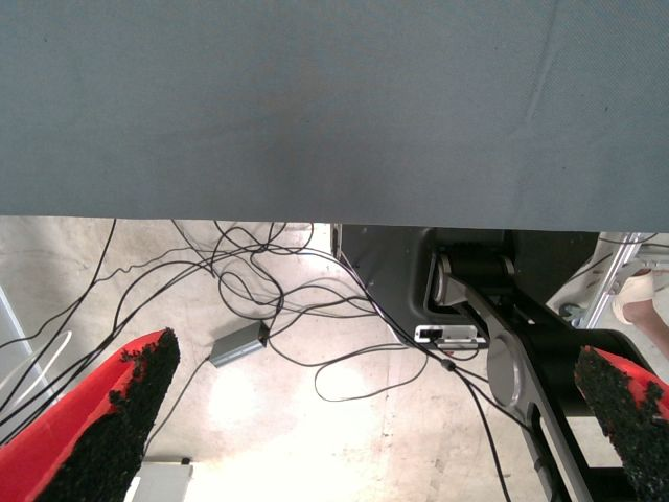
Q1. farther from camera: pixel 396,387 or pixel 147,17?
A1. Farther: pixel 396,387

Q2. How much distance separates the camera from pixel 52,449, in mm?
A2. Around 63 mm.

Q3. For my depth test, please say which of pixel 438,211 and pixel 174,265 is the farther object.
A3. My answer is pixel 174,265.

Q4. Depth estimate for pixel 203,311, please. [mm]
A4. Somewhere near 1414 mm.

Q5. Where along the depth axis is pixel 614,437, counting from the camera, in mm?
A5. Maybe 84 mm.

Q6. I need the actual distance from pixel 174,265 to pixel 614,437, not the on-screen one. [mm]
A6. I'd say 1353 mm.

